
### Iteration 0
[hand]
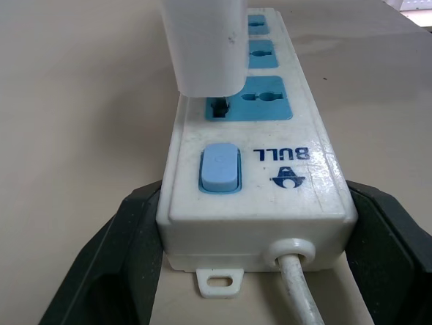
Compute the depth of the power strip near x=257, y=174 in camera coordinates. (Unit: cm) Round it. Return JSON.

{"answer_cm": 9}

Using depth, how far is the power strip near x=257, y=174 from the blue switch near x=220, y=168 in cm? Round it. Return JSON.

{"answer_cm": 1}

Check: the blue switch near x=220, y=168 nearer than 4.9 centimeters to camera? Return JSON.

{"answer": false}

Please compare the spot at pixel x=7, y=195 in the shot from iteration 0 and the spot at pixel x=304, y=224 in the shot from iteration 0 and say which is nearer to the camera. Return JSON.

{"answer": "spot at pixel x=304, y=224 in the shot from iteration 0"}

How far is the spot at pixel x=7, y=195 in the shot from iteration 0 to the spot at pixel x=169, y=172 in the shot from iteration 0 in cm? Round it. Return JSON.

{"answer_cm": 8}


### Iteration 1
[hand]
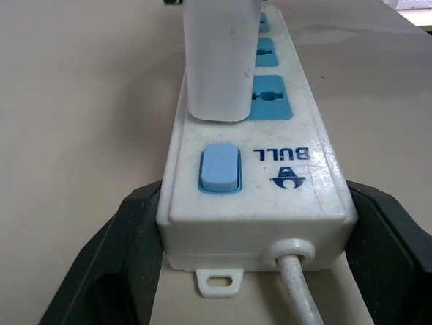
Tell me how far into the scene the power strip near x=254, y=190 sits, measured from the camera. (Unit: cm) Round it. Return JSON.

{"answer_cm": 8}


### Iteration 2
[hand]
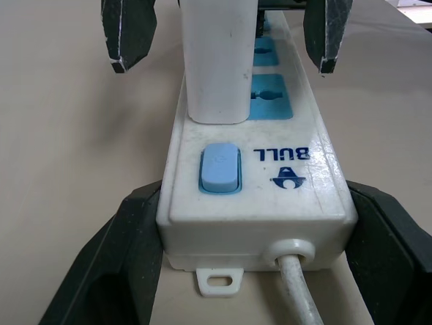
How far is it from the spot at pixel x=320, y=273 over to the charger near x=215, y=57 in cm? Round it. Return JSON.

{"answer_cm": 8}

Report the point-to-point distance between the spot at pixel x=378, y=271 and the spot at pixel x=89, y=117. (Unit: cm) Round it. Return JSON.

{"answer_cm": 15}

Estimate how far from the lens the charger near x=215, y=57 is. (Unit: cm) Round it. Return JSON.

{"answer_cm": 9}

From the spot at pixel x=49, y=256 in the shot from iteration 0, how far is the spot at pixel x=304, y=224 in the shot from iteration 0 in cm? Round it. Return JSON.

{"answer_cm": 9}

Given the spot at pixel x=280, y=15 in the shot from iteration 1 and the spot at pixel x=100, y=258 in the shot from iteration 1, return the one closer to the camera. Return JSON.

{"answer": "spot at pixel x=100, y=258 in the shot from iteration 1"}

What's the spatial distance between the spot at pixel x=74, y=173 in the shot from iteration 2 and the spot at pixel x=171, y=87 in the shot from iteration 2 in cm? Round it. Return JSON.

{"answer_cm": 8}

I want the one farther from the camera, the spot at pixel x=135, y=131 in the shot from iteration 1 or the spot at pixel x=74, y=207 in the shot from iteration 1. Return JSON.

{"answer": "spot at pixel x=135, y=131 in the shot from iteration 1"}

